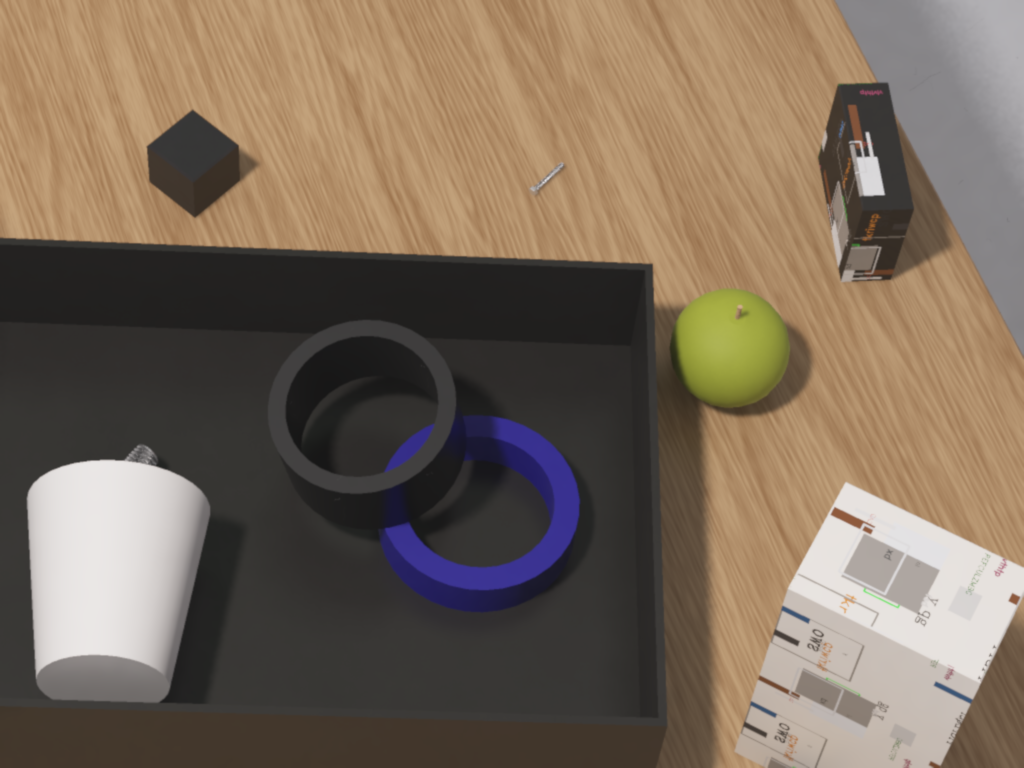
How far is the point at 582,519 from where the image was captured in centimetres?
139.4

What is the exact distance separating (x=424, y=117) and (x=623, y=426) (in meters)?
0.228

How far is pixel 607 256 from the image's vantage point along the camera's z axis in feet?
4.876

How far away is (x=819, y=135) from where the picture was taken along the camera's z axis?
1540 millimetres

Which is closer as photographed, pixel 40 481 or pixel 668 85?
pixel 40 481

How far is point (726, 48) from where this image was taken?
5.150ft

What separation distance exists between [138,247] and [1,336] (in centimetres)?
10.4

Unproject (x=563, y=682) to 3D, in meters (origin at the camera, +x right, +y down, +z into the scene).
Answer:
(0.026, 0.148, 1.344)

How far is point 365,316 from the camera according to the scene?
142.9 centimetres

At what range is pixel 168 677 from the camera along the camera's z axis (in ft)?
4.187

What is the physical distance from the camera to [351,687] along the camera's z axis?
1.335 meters

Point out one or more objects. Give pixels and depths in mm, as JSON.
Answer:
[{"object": "block", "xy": [193, 163], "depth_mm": 1457}, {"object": "cup", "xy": [112, 577], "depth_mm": 1268}]

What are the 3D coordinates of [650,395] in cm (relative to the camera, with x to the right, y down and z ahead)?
(6.9, 0.6, 135.2)

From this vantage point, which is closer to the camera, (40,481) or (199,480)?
(40,481)

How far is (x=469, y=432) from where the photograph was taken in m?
1.389

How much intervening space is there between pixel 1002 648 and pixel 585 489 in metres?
0.227

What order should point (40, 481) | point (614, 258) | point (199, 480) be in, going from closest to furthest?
point (40, 481) → point (199, 480) → point (614, 258)

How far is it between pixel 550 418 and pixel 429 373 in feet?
0.337
